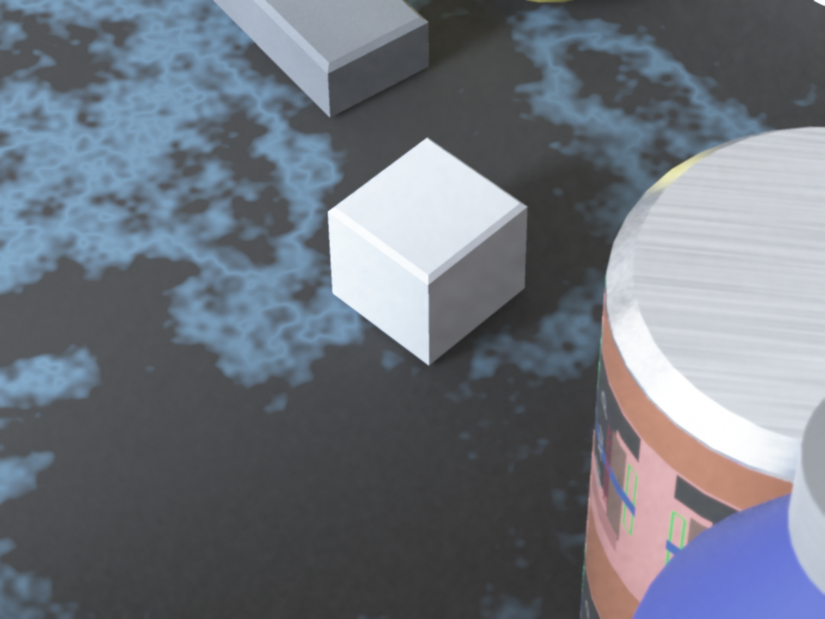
The block @ (x=428, y=249) lies at roughly forty-nine centimetres from the camera.
Looking through the camera, the spot at (x=658, y=154) is about fifty-four centimetres away.
The spot at (x=287, y=267) sits fifty-two centimetres from the camera.
The distance between the lens and the spot at (x=592, y=517) is forty-two centimetres.
